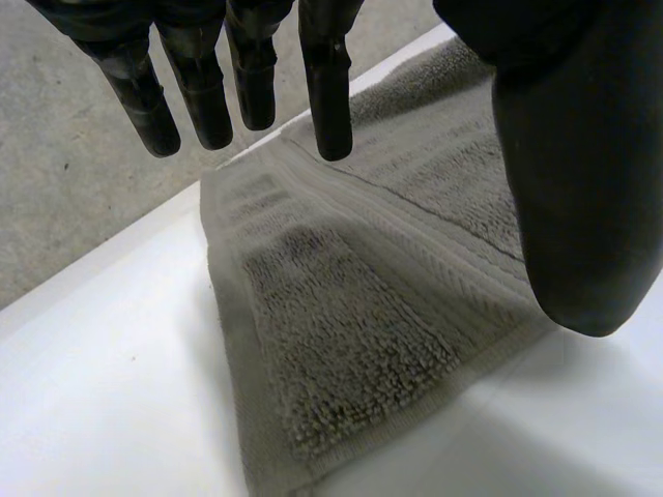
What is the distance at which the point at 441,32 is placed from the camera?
0.690 meters

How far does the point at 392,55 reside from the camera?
0.707 metres

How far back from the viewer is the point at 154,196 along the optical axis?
552mm

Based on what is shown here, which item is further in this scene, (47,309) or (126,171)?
(126,171)

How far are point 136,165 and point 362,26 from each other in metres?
0.429

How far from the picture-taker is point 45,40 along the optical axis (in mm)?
460

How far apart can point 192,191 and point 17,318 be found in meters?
0.241

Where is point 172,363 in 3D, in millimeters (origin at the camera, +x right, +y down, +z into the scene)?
(-87, 61, 220)

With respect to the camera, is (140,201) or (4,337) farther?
(140,201)

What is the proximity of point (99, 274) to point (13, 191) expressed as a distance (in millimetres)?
174

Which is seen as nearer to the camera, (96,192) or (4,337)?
(4,337)

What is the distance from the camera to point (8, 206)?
0.471 metres

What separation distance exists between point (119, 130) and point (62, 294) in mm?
222

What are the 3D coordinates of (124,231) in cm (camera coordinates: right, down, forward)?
(-27.1, -2.7, 52.7)

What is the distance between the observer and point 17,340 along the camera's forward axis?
0.366 m

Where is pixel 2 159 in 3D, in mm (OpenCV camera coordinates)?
(-377, -105, 460)

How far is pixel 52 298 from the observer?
16.66 inches

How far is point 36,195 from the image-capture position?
19.02 inches

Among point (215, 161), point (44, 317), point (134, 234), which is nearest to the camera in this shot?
point (44, 317)

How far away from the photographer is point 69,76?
0.479 metres

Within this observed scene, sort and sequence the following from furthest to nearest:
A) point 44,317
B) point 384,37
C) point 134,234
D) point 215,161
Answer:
1. point 384,37
2. point 215,161
3. point 134,234
4. point 44,317

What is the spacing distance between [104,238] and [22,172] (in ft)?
0.376

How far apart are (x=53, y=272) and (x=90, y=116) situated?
0.658 feet
